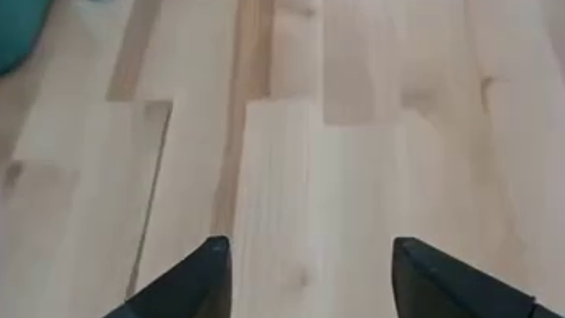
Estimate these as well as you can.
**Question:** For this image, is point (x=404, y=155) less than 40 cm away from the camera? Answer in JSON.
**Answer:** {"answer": true}

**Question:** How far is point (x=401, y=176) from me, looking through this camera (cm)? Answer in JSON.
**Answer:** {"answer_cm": 26.6}

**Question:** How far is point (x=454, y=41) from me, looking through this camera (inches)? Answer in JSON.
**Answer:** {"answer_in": 12.5}

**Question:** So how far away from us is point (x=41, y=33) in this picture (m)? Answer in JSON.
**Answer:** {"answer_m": 0.349}

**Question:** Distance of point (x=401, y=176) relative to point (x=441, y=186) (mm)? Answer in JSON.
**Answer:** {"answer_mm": 20}

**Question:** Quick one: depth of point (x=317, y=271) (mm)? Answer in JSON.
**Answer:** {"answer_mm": 239}

